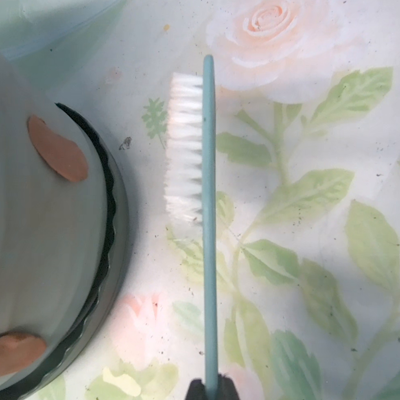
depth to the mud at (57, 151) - 6 inches.
